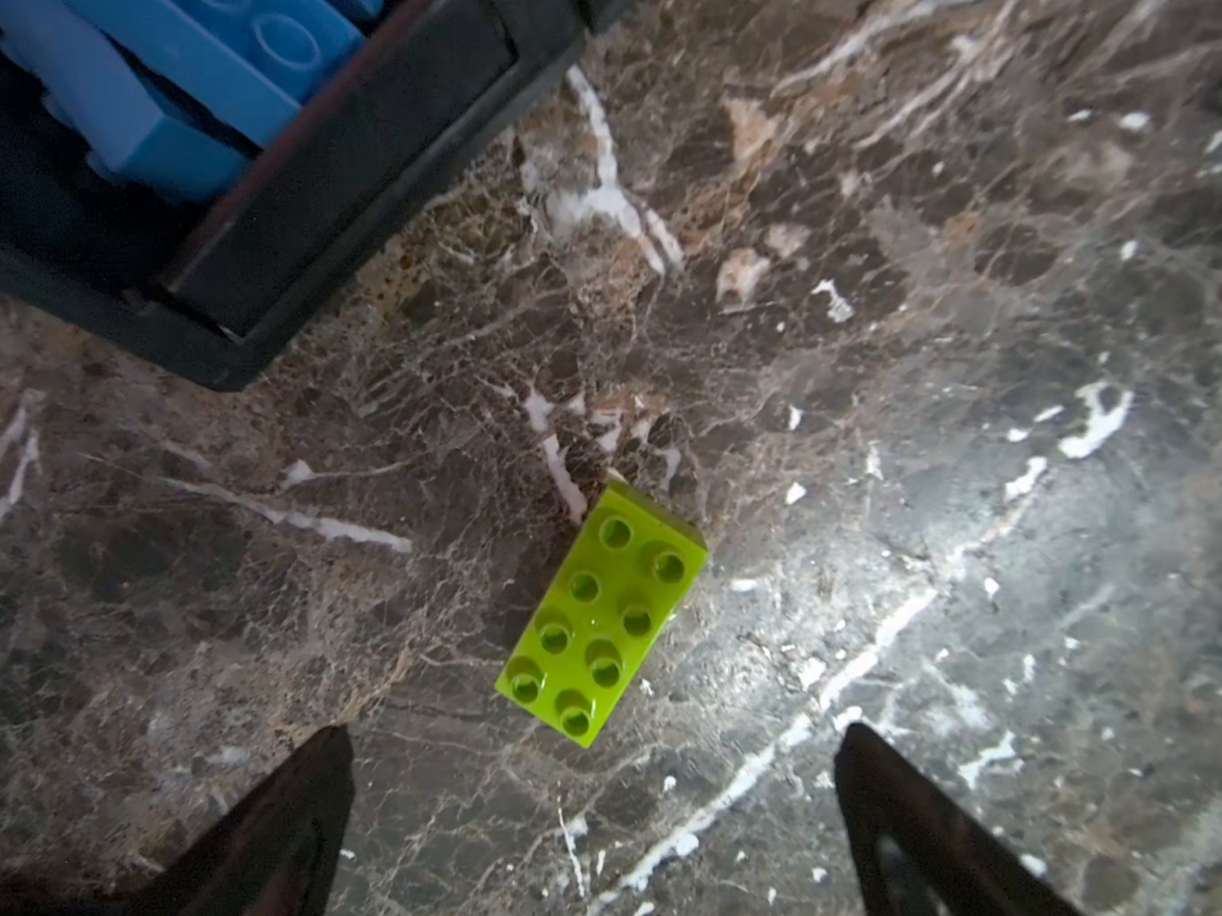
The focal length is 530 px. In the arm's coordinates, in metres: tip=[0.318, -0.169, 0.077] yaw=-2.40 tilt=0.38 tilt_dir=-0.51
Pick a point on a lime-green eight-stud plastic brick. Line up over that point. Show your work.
Lime-green eight-stud plastic brick: pixel (604, 612)
Spot straight below the gripper: (605, 634)
Offset right in the image ≈ 0.000 m
Offset up in the image ≈ 0.006 m
Image right, in the arm's axes = (cos(yaw), sin(yaw)) = (cos(-2.40), sin(-2.40)) = (-0.737, -0.675)
Image up, in the arm's axes = (-sin(yaw), cos(yaw)) = (0.675, -0.737)
Move = offset right · image right + offset up · image up = 0.000 · (-0.737, -0.675) + 0.006 · (0.675, -0.737) = (0.004, -0.004) m
Goal = tip + move = (0.318, -0.169) + (0.004, -0.004) = (0.322, -0.173) m
Distance to move = √(0.004² + (-0.004)²) = 0.006 m
Lined up already (within 0.02 m)? 0.006 < 0.02, so yes
